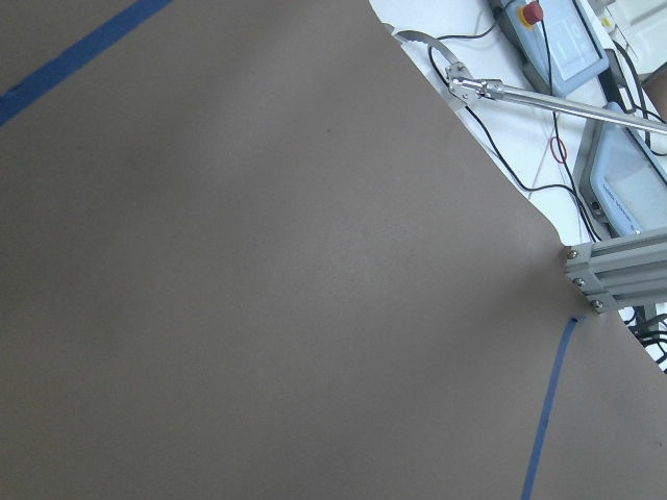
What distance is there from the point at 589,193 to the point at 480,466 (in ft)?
1.71

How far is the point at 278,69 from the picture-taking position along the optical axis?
32.2 centimetres

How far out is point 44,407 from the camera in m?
0.20

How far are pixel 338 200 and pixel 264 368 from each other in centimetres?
12.2

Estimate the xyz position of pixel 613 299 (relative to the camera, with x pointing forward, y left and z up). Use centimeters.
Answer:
(46.0, -26.5, -4.4)

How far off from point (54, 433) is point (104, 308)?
5.6cm

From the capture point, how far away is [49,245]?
0.22 meters

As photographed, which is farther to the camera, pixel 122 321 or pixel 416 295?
pixel 416 295

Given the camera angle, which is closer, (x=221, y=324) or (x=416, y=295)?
(x=221, y=324)

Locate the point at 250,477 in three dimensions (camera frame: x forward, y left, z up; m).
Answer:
(0.247, 0.042, -0.115)

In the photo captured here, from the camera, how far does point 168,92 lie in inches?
10.73

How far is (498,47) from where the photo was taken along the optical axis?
69.4cm

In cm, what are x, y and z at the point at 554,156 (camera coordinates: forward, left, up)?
(71.7, -32.7, 14.2)

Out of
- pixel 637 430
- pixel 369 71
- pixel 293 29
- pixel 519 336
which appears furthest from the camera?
pixel 637 430

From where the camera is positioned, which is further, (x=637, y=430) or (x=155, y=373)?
(x=637, y=430)

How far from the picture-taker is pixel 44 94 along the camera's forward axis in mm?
234

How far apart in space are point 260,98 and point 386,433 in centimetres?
22.5

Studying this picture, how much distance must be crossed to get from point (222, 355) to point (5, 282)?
103mm

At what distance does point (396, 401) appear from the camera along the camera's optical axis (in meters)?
0.31

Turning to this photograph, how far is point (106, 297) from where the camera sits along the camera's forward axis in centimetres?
22.9

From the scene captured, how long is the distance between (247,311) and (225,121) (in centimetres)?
11.5

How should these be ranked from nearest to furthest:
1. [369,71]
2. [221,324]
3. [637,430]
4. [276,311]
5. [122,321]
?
[122,321] < [221,324] < [276,311] < [369,71] < [637,430]

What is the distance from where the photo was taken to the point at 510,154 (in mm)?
651
